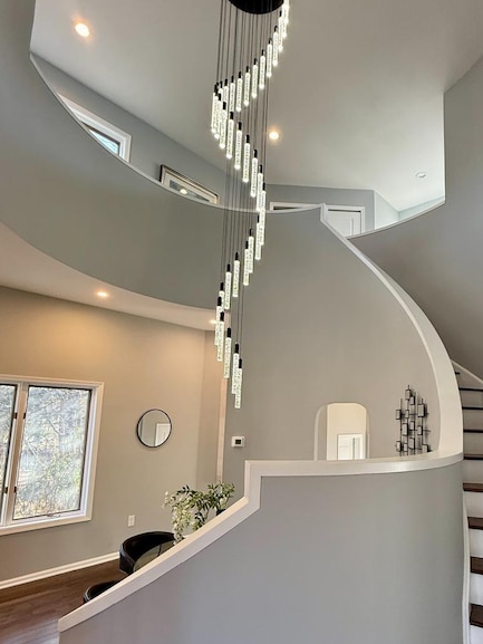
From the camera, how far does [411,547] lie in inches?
73.2

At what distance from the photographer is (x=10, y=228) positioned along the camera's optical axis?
3.27 metres

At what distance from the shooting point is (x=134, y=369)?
5.44 metres

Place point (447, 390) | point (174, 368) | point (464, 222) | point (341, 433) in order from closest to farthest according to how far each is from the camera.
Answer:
point (447, 390) → point (464, 222) → point (174, 368) → point (341, 433)

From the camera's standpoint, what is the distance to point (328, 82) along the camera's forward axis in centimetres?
480

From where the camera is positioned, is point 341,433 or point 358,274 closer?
point 358,274

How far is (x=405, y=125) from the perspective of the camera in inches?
207

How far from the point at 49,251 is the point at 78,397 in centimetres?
201

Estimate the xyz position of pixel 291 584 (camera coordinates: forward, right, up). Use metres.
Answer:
(1.64, 0.22, -1.16)

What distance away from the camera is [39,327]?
474 centimetres

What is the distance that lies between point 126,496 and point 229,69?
202 inches

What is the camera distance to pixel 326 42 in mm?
4292

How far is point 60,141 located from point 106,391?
9.07 ft

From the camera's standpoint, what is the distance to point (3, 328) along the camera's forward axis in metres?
4.49

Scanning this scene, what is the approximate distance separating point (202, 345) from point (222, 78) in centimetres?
333

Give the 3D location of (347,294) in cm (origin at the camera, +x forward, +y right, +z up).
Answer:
(447, 120, 28)

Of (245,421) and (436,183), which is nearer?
(245,421)

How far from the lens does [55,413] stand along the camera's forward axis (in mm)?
4777

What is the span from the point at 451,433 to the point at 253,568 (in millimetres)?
1674

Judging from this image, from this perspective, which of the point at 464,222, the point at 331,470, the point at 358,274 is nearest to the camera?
the point at 331,470

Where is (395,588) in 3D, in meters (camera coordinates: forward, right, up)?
(1.77, 0.76, -1.31)

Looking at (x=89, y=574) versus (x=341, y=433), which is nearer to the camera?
(x=89, y=574)

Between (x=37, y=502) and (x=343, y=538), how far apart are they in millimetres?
3998
